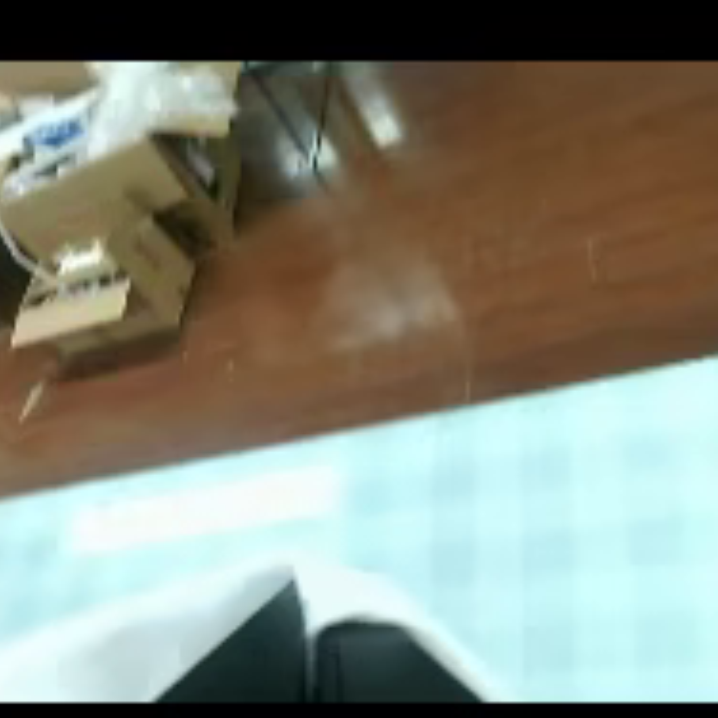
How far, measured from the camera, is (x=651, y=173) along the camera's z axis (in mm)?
1954

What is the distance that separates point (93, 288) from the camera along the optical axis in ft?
8.06

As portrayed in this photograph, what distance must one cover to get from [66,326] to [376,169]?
0.96 m

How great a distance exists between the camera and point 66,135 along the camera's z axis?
250.2cm

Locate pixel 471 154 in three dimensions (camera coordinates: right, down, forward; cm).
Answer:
(28.4, -51.6, 229.7)

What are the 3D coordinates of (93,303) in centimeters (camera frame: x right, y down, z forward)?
(-73.6, -15.4, 241.0)

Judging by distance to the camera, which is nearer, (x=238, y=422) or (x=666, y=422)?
(x=666, y=422)

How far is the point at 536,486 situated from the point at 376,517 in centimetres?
13.8

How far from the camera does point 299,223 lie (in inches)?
96.81

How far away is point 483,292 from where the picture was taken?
1954mm

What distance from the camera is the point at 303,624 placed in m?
0.17

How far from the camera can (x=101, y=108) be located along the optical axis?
2.52 meters

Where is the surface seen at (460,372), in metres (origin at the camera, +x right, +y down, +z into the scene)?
(0.208, 0.029, 1.827)

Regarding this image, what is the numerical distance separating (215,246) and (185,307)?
0.24m

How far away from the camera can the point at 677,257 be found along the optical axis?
1.77 m

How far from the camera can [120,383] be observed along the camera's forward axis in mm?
2343

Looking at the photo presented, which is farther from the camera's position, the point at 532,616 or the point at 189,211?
the point at 189,211

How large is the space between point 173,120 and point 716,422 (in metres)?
2.01

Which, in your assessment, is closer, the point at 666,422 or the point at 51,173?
the point at 666,422

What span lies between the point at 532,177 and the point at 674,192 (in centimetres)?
35.0

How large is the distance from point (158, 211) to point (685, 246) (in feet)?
4.63
